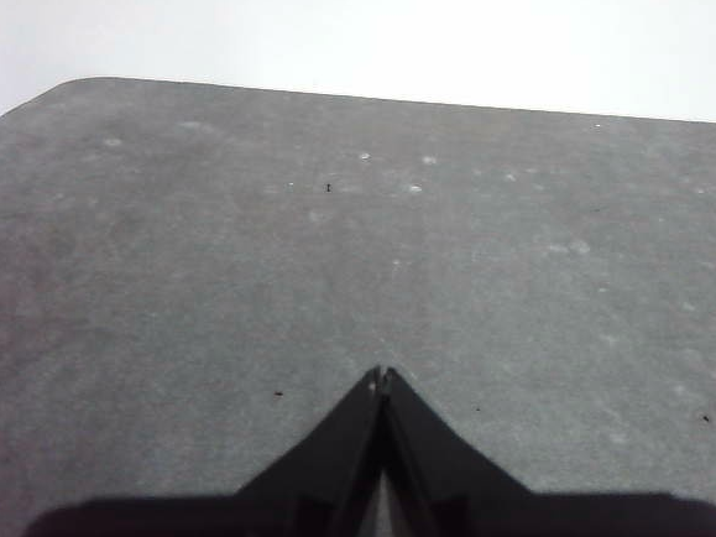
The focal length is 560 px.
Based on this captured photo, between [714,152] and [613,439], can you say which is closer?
[613,439]

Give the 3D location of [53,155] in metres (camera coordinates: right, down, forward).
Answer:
(-0.266, -0.099, 0.508)

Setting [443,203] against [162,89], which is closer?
[443,203]

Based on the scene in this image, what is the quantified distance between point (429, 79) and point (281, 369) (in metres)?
0.496

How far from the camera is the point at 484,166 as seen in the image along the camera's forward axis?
0.544 meters

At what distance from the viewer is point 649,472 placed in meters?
0.251

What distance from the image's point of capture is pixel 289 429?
26.4 cm

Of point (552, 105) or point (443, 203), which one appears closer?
point (443, 203)

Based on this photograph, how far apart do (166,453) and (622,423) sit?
0.217m

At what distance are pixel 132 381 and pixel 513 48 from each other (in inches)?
22.49

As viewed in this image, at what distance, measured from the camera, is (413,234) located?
1.388 feet

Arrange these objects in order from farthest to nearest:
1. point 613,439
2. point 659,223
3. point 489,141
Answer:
point 489,141 > point 659,223 > point 613,439

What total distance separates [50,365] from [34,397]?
0.89 inches

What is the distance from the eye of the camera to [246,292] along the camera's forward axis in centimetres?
35.2

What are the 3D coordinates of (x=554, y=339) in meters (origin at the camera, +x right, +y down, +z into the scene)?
(0.116, 0.042, 0.327)

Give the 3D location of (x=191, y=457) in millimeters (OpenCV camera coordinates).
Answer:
(-73, 83, 249)

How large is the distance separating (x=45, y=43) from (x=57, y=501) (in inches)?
24.74

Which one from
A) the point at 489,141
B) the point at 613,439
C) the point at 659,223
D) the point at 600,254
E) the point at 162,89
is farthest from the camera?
the point at 162,89

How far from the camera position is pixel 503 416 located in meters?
0.276

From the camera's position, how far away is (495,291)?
0.366m

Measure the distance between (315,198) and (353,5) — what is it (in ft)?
0.986

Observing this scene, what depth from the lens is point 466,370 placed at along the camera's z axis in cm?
30.2

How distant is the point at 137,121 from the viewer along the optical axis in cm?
58.9
